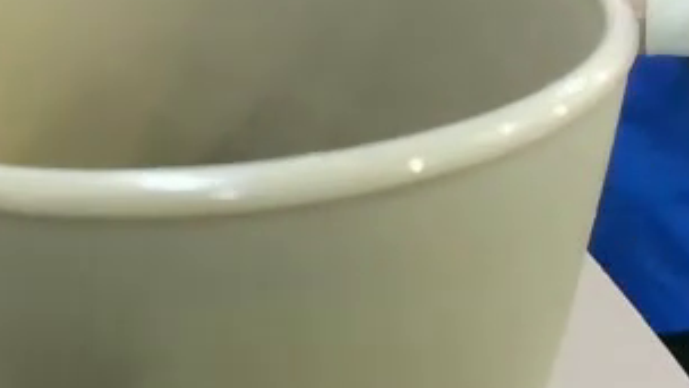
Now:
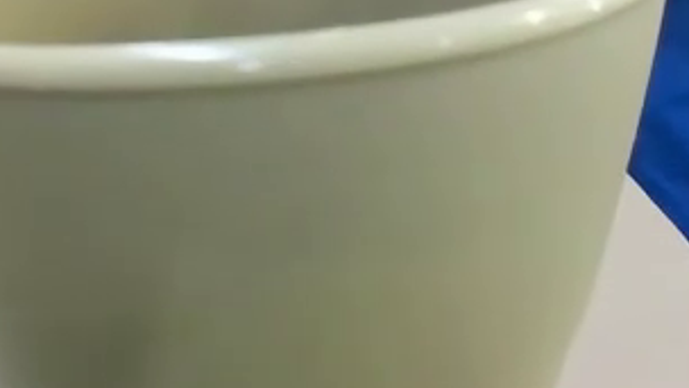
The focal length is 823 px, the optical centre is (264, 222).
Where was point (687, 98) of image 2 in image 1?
[685, 197]
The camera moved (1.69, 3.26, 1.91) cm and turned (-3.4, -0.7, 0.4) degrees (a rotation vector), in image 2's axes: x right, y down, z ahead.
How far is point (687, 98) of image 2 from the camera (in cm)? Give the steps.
Match in image 1: (685, 197)
Lens distortion: too large to triangulate
Depth ≈ 48.2 cm
